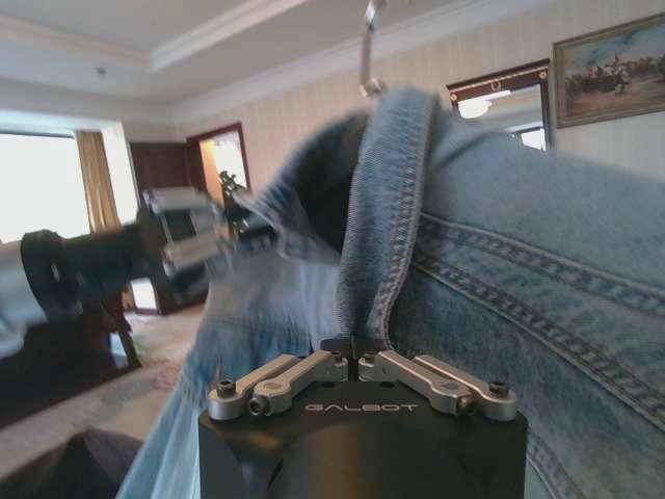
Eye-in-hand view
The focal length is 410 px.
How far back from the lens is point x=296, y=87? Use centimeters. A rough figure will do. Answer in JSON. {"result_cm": 410}
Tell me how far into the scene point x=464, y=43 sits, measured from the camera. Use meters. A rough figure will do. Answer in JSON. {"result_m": 3.24}
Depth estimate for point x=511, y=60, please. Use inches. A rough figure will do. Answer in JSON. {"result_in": 122}
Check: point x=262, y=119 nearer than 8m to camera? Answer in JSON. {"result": true}
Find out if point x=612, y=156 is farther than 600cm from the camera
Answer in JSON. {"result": false}
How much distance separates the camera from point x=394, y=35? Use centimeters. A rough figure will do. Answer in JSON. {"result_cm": 351}
